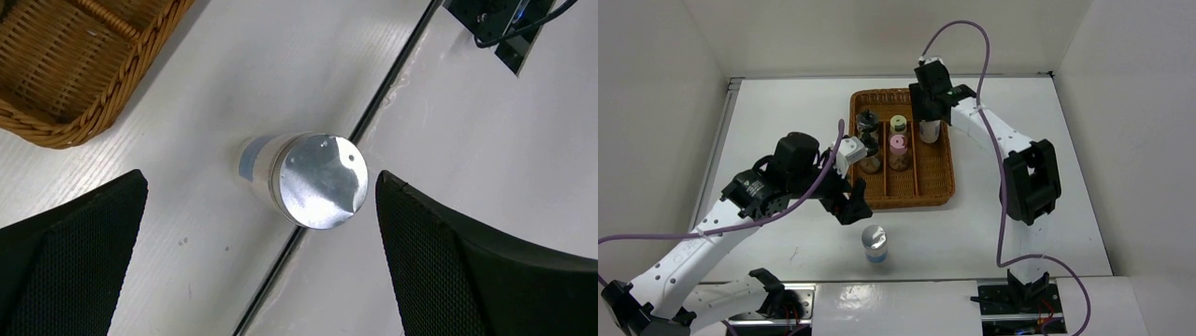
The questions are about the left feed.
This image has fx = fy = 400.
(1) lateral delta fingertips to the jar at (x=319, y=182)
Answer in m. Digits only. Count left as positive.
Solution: -0.032
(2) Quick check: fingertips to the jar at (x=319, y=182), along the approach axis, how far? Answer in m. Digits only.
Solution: 0.044
